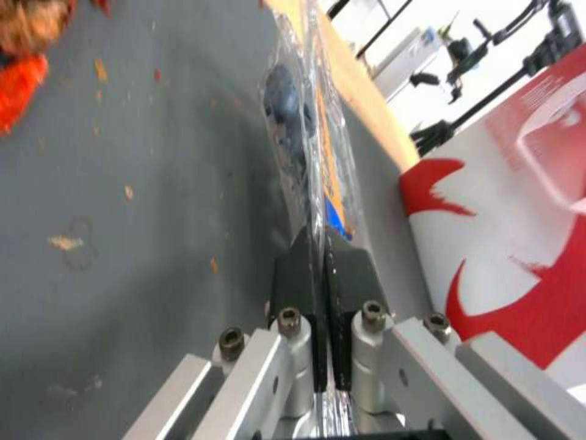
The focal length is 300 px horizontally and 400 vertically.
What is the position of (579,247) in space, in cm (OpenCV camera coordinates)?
(29.2, 1.9, 29.7)

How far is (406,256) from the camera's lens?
389mm

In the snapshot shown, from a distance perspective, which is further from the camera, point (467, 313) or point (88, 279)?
point (467, 313)

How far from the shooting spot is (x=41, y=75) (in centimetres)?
11.6

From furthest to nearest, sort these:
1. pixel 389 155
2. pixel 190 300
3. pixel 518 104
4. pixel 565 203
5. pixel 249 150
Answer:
pixel 389 155, pixel 518 104, pixel 565 203, pixel 249 150, pixel 190 300

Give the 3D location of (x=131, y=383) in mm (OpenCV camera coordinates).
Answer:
(-56, 42, 102)

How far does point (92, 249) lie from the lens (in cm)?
10.8

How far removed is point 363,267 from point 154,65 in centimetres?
14.1

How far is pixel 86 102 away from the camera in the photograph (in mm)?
127

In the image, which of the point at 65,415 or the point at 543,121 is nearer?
the point at 65,415

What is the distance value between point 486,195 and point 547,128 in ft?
0.272

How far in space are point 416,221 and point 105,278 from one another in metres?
0.427

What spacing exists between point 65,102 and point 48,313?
0.217 ft

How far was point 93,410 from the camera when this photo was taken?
0.302 ft

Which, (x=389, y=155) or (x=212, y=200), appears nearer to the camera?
(x=212, y=200)

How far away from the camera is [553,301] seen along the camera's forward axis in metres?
0.301

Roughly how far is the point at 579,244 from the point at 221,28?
37.9cm

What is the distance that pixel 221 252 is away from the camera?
154 mm

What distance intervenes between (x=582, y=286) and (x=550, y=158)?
0.111m

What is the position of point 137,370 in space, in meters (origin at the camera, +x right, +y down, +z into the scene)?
(-0.055, 0.040, 0.105)

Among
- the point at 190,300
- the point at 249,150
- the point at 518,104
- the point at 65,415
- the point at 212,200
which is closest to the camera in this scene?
the point at 65,415

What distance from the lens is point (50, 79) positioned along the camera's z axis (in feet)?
0.390

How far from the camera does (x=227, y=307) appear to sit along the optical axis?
0.145 m
